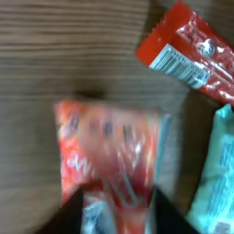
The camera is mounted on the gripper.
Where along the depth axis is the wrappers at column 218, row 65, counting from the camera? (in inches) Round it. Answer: 5 inches
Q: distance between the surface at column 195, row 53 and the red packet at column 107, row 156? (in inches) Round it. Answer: 3 inches
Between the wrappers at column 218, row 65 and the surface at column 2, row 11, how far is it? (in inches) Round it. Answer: 4 inches
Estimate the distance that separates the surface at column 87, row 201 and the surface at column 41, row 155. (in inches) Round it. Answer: 2 inches
